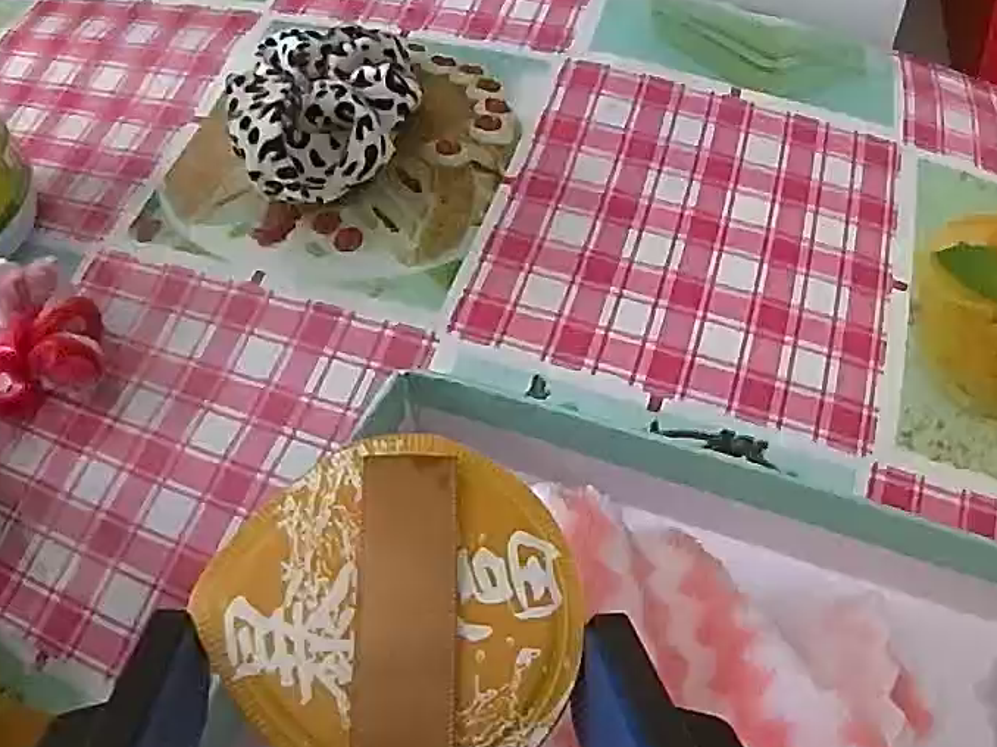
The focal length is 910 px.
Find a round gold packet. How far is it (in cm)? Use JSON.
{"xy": [391, 615], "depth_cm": 11.2}
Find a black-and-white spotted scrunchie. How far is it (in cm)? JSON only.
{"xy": [318, 116], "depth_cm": 25.1}
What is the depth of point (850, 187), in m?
0.26
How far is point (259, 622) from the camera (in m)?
0.11
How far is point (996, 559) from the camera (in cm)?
16.6
